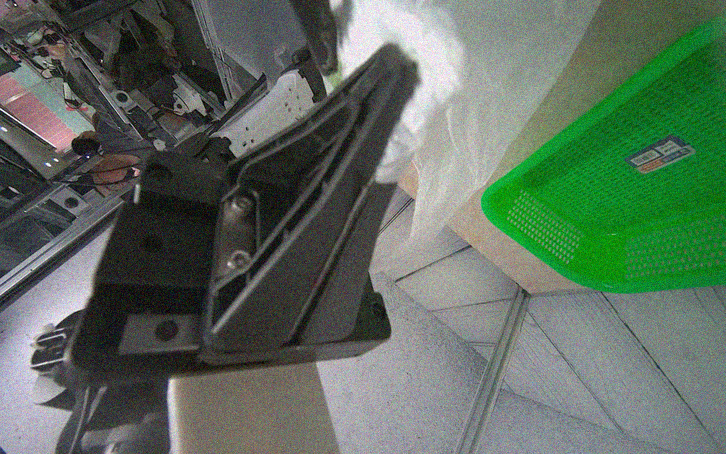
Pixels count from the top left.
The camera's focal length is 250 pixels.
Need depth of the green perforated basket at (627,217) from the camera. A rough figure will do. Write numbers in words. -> Forty-two centimetres
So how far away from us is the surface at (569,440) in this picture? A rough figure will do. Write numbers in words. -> Forty-eight centimetres
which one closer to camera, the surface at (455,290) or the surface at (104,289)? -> The surface at (104,289)
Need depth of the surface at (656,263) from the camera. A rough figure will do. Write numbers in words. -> Thirty-eight centimetres
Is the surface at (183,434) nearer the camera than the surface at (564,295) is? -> Yes
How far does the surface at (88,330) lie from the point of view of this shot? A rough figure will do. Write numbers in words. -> Seven centimetres
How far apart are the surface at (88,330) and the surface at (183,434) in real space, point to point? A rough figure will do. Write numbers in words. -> Four centimetres
